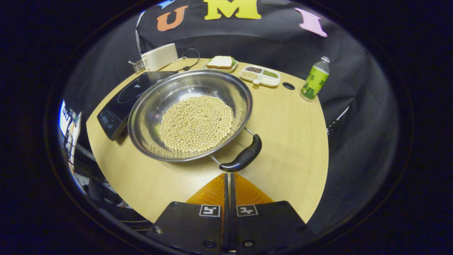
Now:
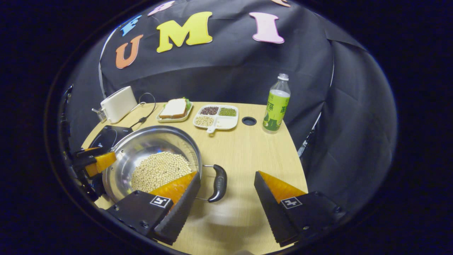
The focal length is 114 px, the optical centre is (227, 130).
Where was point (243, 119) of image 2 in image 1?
[283, 83]
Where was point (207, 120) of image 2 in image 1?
[252, 75]
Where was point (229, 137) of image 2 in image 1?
[271, 93]
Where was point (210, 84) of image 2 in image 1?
[255, 51]
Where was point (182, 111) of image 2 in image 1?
[229, 65]
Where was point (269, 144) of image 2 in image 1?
[303, 108]
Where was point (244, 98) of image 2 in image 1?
[285, 71]
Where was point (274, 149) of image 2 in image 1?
[307, 113]
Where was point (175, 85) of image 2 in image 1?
[221, 47]
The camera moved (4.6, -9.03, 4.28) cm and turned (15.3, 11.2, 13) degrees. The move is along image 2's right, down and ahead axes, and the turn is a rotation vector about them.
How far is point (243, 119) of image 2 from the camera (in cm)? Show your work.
Match in image 1: (283, 83)
Lens distortion: too large to triangulate
Depth ≈ 43.7 cm
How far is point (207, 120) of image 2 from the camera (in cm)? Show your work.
Match in image 1: (252, 75)
Lens distortion: too large to triangulate
Depth ≈ 41.7 cm
